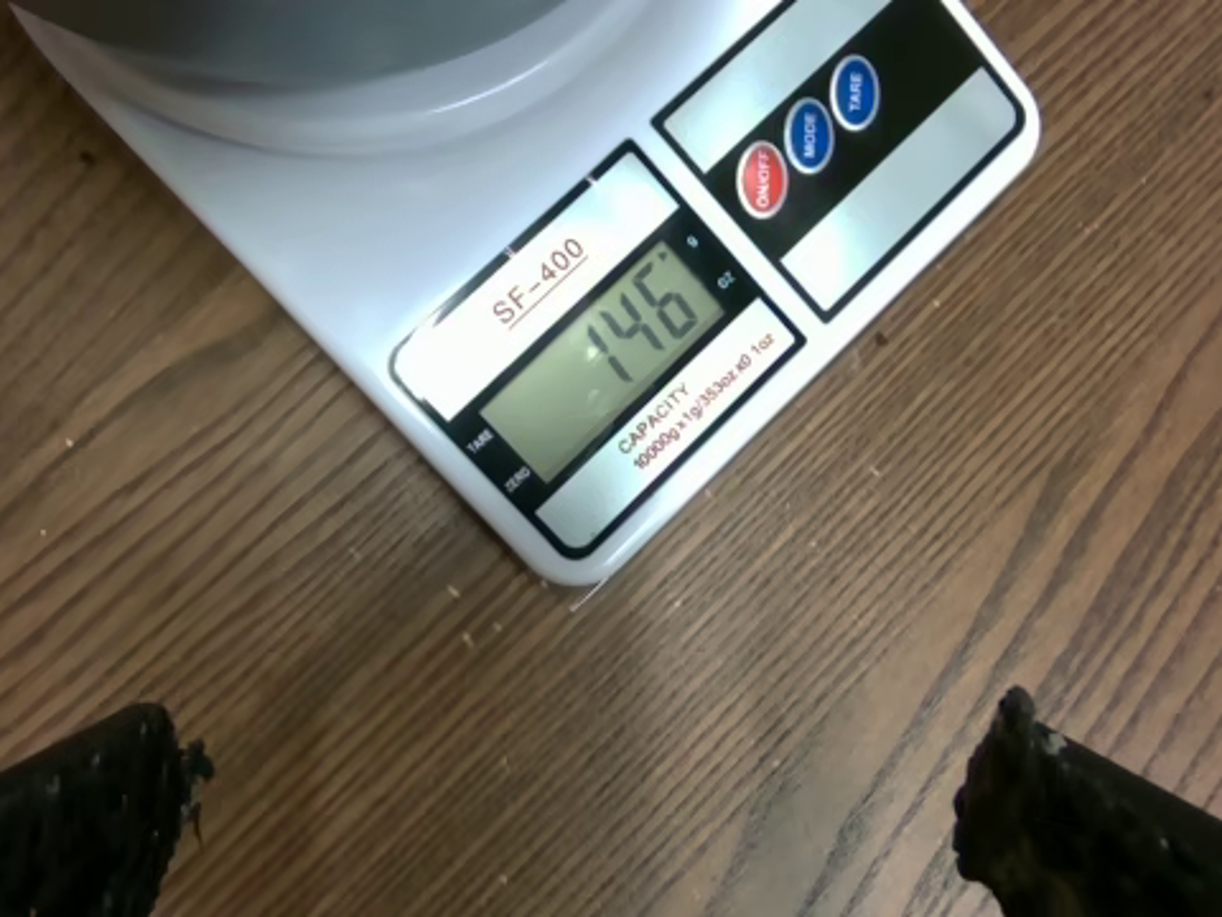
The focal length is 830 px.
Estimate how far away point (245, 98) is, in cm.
14.8
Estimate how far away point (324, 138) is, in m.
0.157
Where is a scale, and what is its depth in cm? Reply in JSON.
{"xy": [584, 227], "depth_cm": 16.6}
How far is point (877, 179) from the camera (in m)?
0.176
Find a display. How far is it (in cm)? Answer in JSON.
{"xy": [647, 319], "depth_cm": 16.8}
